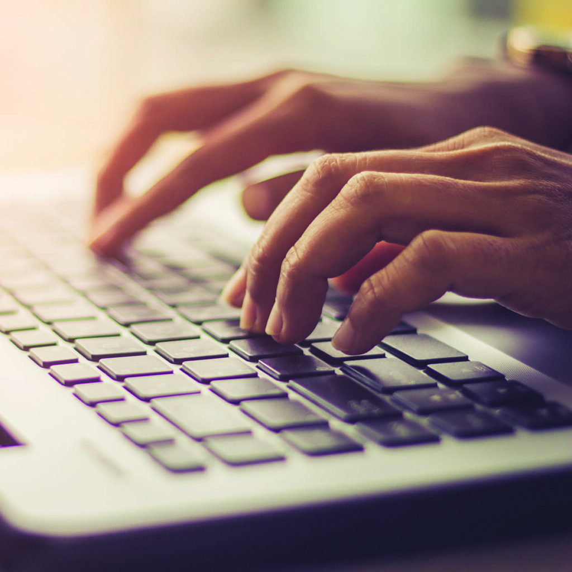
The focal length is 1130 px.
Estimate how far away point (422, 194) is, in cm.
29.8
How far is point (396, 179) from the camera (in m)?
0.30
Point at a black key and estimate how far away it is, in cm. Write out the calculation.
Position in the image: (343, 397)
Edges: (291, 381), (400, 415)
Size in pixels = sqrt((400 - 291)**2 + (415 - 381)**2) = 114 px
Real size ~ 2.7 cm
Depth = focal length * real size / size in pixels = 1130 * 2.7 / 114 = 26.8 cm
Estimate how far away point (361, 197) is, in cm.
29.8
